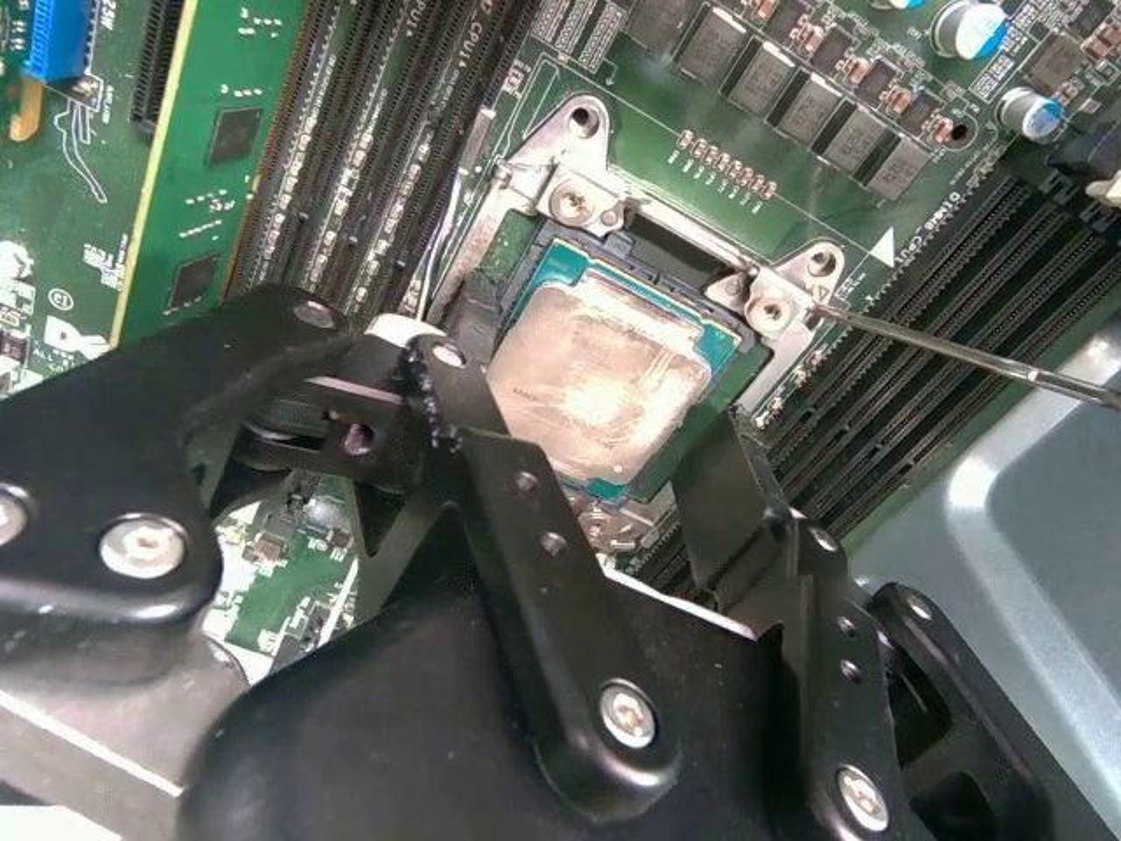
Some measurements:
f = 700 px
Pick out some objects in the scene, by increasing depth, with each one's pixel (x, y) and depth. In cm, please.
thin metal rod: [1009, 368]; 9.9 cm
green motherboard: [162, 162]; 10.1 cm
blue plastic connector: [60, 28]; 11.5 cm
silver blue capacitor: [1036, 118]; 11.8 cm
black memory slot: [155, 91]; 11.8 cm
black memory slot: [312, 46]; 12.0 cm
black memory slot: [366, 44]; 12.0 cm
black memory slot: [480, 83]; 12.4 cm
black memory slot: [407, 104]; 12.6 cm
metal CPU socket bracket: [563, 172]; 12.8 cm
black memory slot: [890, 374]; 15.4 cm

